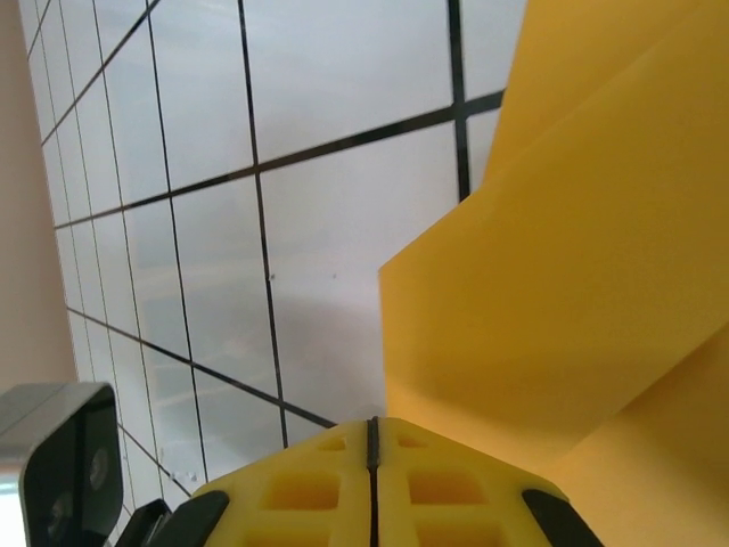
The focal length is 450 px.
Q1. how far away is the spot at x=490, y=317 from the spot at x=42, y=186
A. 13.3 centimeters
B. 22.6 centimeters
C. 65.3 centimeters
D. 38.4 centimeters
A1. C.

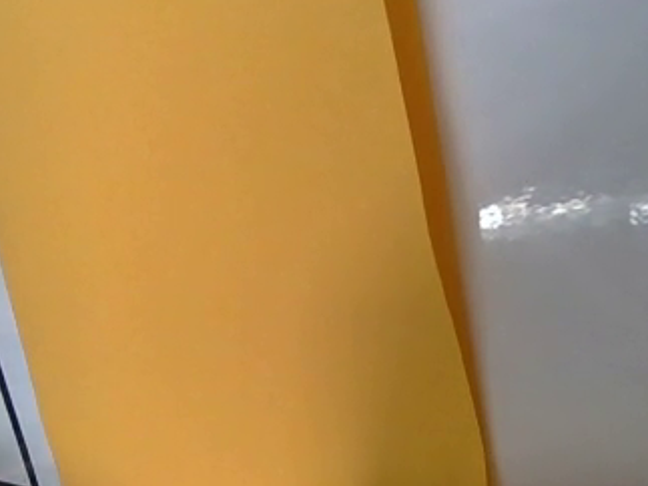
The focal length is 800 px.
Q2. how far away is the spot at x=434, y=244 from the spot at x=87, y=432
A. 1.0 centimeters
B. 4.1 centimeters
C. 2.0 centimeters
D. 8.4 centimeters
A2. D.

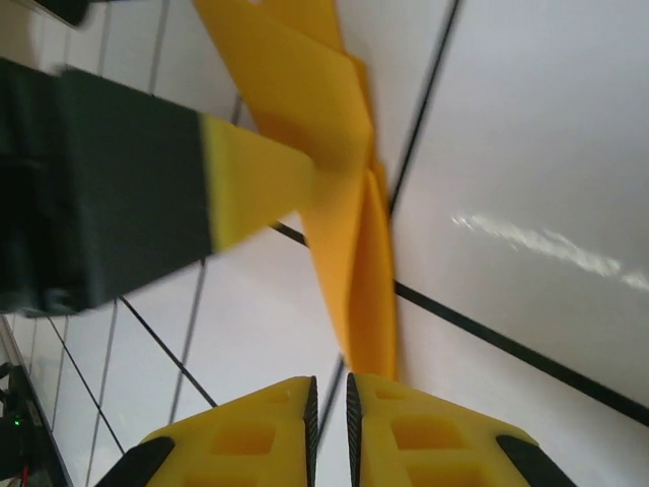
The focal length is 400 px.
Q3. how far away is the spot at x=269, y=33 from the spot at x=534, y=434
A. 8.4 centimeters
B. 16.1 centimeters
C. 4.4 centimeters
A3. B.

